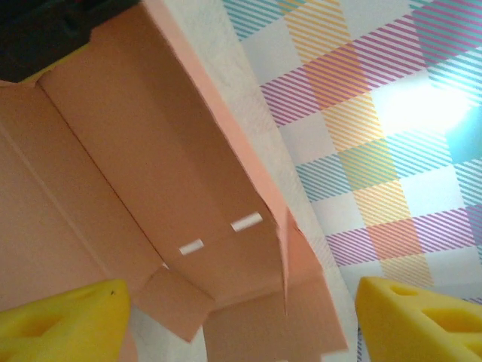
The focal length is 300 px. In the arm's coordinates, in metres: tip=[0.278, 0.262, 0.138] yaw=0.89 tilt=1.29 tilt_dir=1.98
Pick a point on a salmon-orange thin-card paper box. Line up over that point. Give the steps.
Salmon-orange thin-card paper box: pixel (138, 182)
Going straight down, the gripper lands at: (46, 321)
Error right in the image ≈ 0.017 m
Error up in the image ≈ 0.081 m
Image right, in the arm's axes = (cos(yaw), sin(yaw)) = (cos(0.89), sin(0.89)) = (0.629, 0.777)
Image up, in the arm's axes = (-sin(yaw), cos(yaw)) = (-0.777, 0.629)
Move = error right × image right + error up × image up = 0.017 × (0.629, 0.777) + 0.081 × (-0.777, 0.629) = (-0.052, 0.064) m
Target = tip + move = (0.278, 0.262) + (-0.052, 0.064) = (0.226, 0.326) m
Length of the move = √((-0.052)² + 0.064²) = 0.082 m
Already lined up (within 0.02 m)? 0.082 ≥ 0.02, so no
